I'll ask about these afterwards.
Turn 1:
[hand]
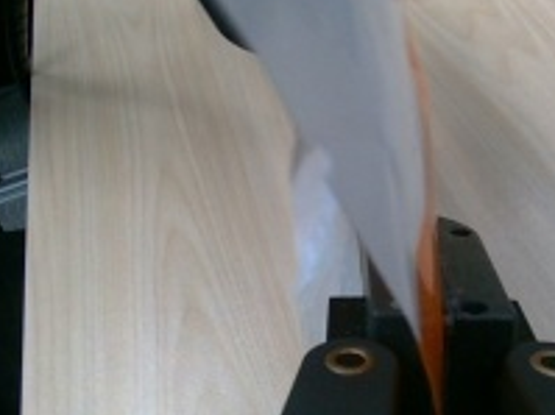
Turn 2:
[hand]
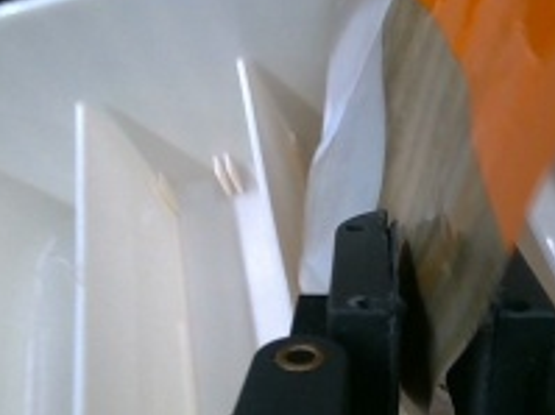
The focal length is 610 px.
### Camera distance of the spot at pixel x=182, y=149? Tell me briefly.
It's about 218 mm away.

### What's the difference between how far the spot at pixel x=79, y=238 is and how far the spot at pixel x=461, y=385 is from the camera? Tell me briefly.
Approximately 81 mm.

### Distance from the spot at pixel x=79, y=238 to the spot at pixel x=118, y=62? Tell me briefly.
I'd say 57 mm.

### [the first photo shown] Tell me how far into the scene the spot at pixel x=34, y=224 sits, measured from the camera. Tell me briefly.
It's roughly 304 mm from the lens.

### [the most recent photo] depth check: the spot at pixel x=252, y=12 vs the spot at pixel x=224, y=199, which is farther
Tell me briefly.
It's the spot at pixel x=224, y=199.

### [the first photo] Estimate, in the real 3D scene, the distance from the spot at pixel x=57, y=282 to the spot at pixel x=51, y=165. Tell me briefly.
I'd say 80 mm.

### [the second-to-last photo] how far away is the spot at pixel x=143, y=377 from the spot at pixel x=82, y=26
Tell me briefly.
My estimate is 272 mm.

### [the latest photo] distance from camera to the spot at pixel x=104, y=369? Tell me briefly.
It's about 148 mm away.

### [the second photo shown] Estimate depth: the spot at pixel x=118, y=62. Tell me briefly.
Somewhere near 185 mm.

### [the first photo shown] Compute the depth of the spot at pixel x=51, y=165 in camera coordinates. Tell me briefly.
Maybe 331 mm.

